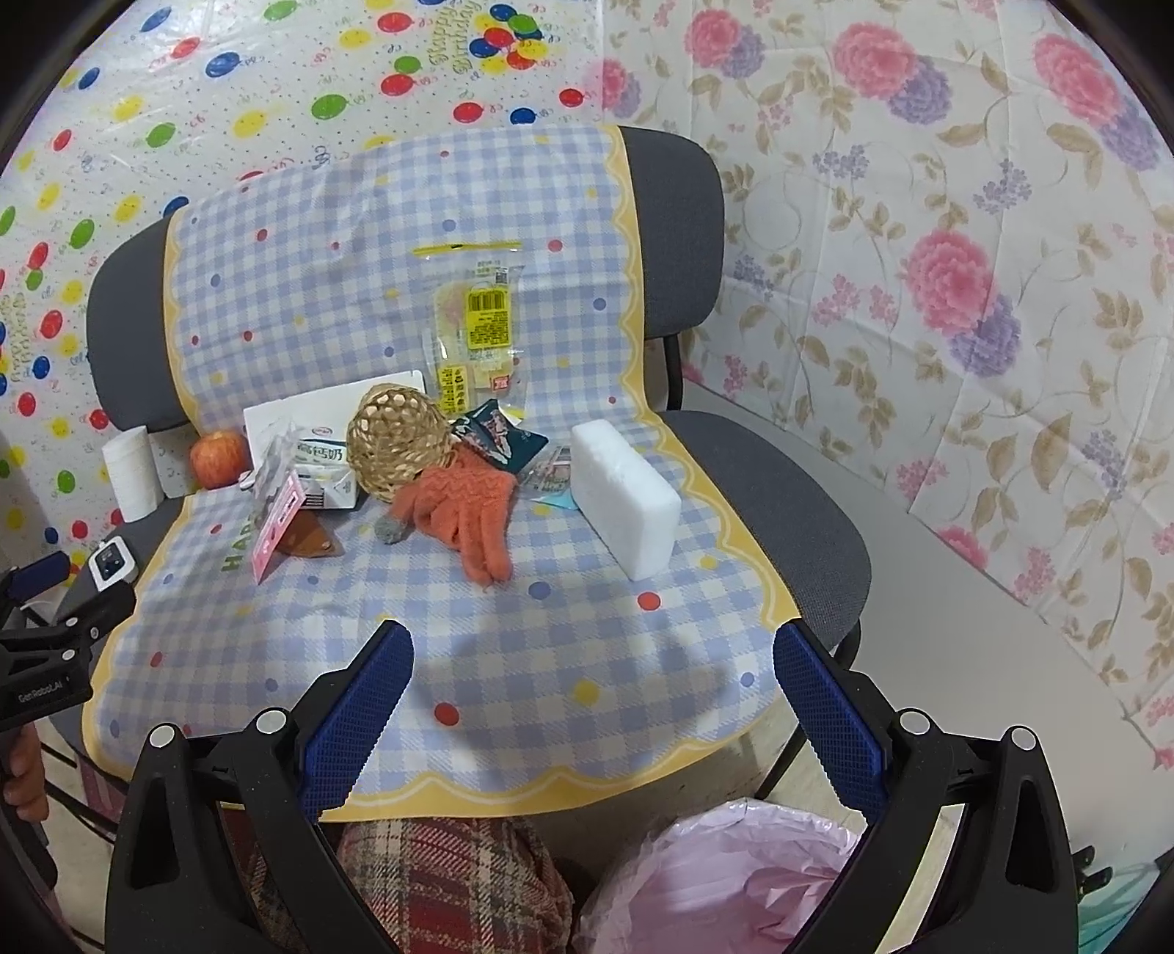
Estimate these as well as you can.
Before I go further, how long is the white foam block? Roughly is fine.
11 cm
Could you figure out which of the red apple and the white foam block is farther away?
the red apple
Distance of the yellow label at (486, 306) from the lens? Roughly is fine.
45 cm
